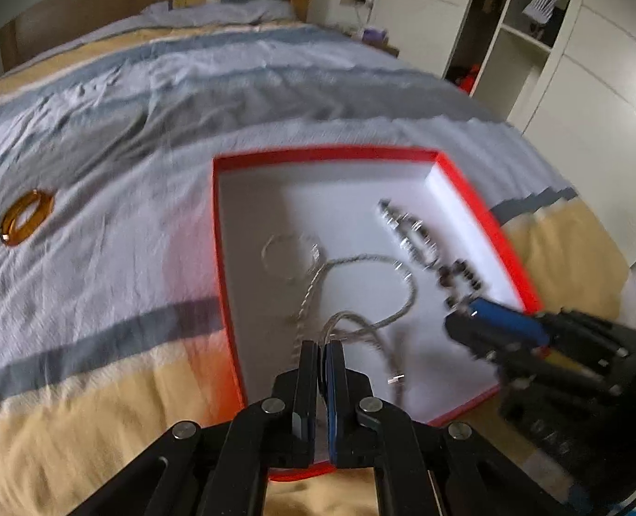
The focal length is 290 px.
So how far away from us is point (x=109, y=444) in this picture? 10 centimetres
Is distance camera to point (x=143, y=66) smaller than 110 centimetres? yes
Okay, point (x=228, y=309) versus point (x=100, y=133): which one's closer to the camera? point (x=228, y=309)
What's the depth of point (x=320, y=295) in this frame? 18 centimetres
